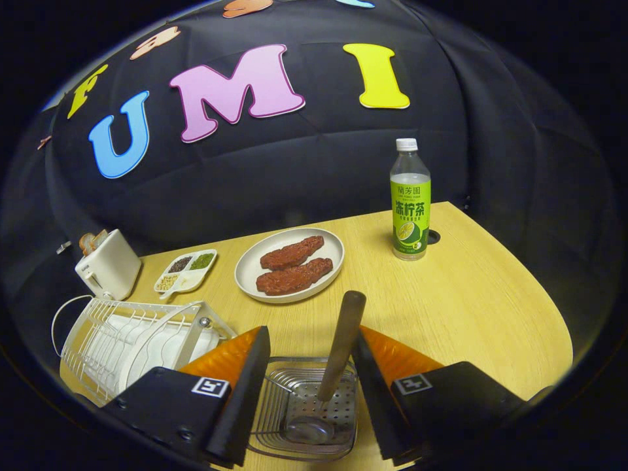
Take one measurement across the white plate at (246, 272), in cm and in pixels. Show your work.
Actual size ≈ 19.9 cm
Edge pixels: (235, 279), (344, 252)
Size in the image = √((344 − 235)² + (279 − 252)²) = 112 px
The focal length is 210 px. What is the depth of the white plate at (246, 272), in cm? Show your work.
Depth = focal length × actual size ÷ size in the image = 210 × 19.9 ÷ 112 = 37.3 cm
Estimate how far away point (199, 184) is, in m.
0.526
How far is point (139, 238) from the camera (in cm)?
59.8
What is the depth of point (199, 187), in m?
0.531
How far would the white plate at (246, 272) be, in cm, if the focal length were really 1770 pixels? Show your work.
Depth = focal length × actual size ÷ size in the image = 1770 × 19.9 ÷ 112 = 314.5 cm
